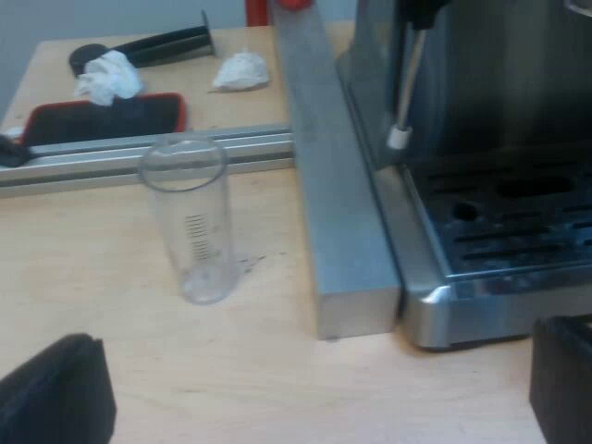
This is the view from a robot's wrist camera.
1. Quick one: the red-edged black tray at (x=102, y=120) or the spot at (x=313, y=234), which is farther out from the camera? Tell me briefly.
Probably the red-edged black tray at (x=102, y=120).
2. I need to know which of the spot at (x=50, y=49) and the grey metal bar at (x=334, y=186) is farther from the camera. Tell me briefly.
Looks like the spot at (x=50, y=49).
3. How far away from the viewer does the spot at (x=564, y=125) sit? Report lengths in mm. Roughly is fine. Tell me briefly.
Somewhere near 411 mm.
